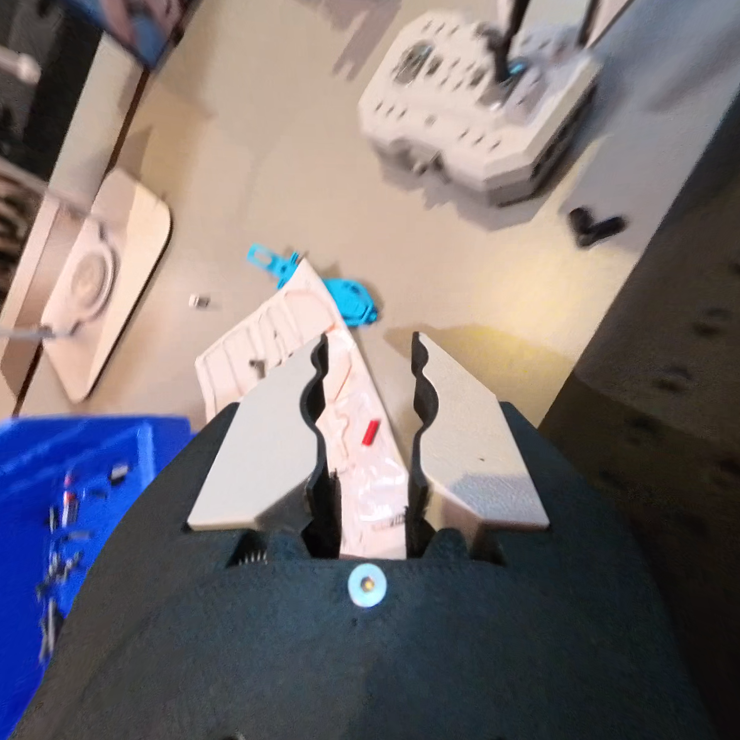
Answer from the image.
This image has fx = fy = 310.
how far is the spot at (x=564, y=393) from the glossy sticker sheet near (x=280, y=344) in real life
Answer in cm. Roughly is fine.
around 16cm
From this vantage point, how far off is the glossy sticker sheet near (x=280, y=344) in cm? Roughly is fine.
around 21cm
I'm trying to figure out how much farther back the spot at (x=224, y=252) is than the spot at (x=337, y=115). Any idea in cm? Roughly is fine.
around 4cm
